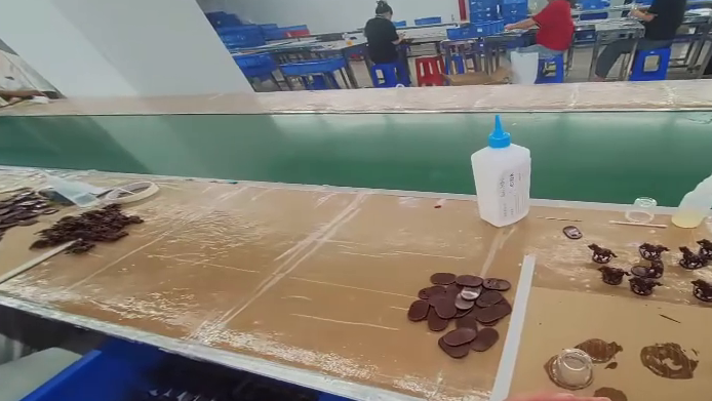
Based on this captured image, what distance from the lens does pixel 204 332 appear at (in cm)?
45.8

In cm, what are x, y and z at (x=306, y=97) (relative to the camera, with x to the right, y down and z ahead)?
(-18.2, -60.5, 174.5)

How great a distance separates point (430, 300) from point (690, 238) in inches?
14.84

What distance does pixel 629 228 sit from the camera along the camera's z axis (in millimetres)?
371

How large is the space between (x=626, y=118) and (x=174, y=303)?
1.066 metres

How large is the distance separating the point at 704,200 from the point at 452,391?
43.6cm

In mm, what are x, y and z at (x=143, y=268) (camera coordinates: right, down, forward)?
(-317, 150, 647)

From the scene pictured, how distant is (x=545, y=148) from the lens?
2.411ft

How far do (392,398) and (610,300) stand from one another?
0.871 feet

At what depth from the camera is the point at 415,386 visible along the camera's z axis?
28.2cm

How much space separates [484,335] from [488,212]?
0.231m

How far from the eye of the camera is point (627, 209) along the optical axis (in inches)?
15.66

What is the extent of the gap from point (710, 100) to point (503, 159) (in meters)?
0.901

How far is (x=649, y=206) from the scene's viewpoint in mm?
364

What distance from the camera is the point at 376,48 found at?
4189mm

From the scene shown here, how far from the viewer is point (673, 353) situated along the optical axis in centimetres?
20.3

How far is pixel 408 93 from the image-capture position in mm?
1433

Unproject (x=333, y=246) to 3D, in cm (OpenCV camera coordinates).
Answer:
(-3.0, 9.4, 53.6)
